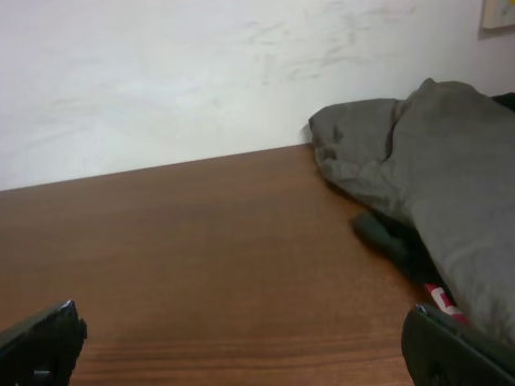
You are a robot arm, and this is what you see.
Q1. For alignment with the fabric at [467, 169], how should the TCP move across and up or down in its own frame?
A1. right: 9.2 inches; down: 2.3 inches

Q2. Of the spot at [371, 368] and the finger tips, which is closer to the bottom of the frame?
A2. the spot at [371, 368]

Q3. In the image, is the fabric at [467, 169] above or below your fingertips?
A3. above

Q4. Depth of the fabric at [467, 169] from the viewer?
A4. 14.2 inches

